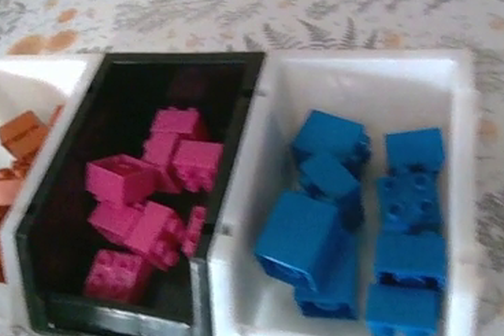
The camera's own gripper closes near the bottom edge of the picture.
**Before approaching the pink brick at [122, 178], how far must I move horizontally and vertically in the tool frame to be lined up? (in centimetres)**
7.8 left / 9.9 down

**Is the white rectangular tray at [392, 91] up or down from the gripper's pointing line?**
down

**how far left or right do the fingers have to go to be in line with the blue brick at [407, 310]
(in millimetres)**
74 right

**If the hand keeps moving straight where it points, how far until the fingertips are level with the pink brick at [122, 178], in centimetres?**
21.7

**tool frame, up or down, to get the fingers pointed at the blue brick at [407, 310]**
down

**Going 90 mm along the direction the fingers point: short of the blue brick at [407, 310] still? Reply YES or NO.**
YES

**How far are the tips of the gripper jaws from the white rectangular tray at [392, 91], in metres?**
0.252

